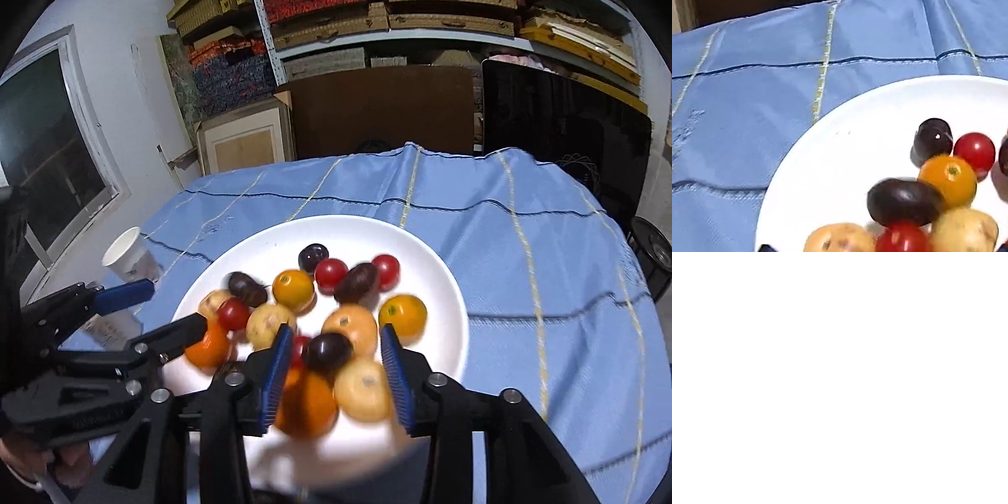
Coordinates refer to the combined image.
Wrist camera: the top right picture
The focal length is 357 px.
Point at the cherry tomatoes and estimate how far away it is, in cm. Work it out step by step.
Location: (975, 151)
Edge pixels: (963, 135), (991, 168)
Size in pixels = √((991 − 963)² + (168 − 135)²) = 43 px
Physical size ≈ 2.9 cm
Depth = focal length × physical size / size in pixels = 357 × 2.9 / 43 = 24.1 cm
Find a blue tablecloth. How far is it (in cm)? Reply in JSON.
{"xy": [716, 91], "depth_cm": 33.2}
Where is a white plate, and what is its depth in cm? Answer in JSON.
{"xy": [832, 149], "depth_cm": 24.2}
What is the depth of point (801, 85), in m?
0.33
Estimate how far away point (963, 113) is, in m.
0.27
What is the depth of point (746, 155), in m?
0.27
